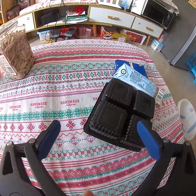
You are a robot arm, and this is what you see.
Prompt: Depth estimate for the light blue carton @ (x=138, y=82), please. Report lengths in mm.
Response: 165 mm

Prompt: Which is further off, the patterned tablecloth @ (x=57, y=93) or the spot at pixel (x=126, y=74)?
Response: The patterned tablecloth @ (x=57, y=93)

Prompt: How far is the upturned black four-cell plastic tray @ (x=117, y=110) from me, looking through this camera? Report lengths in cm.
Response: 13.5 cm

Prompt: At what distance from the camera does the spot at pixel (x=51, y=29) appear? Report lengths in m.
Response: 0.658 m

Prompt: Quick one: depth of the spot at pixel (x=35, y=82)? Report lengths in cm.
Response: 18.2 cm

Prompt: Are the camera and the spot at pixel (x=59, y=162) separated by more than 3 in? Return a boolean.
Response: True

